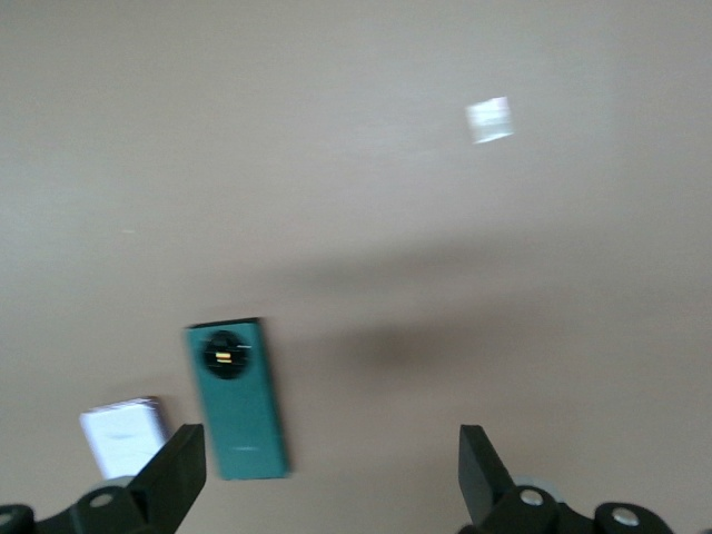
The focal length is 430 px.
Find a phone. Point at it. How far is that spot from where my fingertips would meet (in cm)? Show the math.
Where the fingertips would meet: pixel (332, 434), depth ~ 16.4 cm
Phone: pixel (228, 350), depth ~ 38.3 cm
Ahead = object depth - fingertip depth = 38.3 - 16.4 = 21.9 cm
Right of the fingertips ~ -10.6 cm
Down from the fingertips ~ 0.8 cm
Distance = sqrt(ahead**2 + right**2 + down**2) = sqrt(21.9**2 + (-10.6)**2 + 0.8**2) = 24.3 cm
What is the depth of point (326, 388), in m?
0.393
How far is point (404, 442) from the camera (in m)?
0.395
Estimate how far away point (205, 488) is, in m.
0.429
